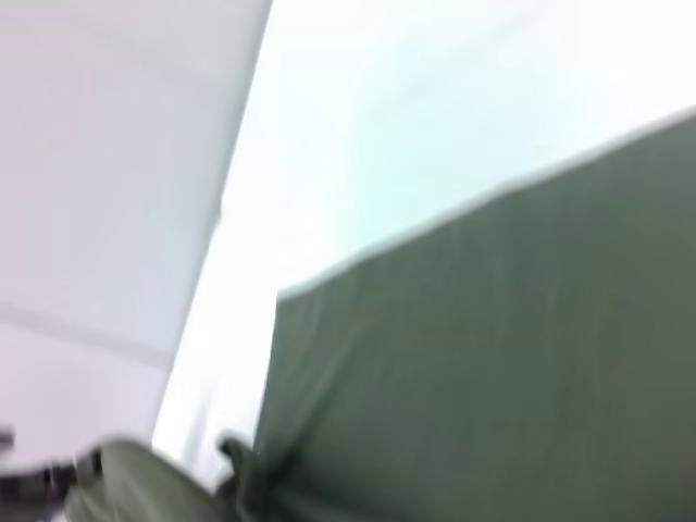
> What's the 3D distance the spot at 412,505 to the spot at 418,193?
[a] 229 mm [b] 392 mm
[a] 229 mm
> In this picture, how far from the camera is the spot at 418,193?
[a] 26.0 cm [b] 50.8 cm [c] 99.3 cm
[b] 50.8 cm
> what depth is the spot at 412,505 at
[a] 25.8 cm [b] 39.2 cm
[b] 39.2 cm
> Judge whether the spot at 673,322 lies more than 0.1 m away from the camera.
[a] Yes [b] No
[a] Yes
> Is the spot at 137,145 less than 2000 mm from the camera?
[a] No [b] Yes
[b] Yes
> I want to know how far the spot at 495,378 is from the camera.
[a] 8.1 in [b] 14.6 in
[b] 14.6 in
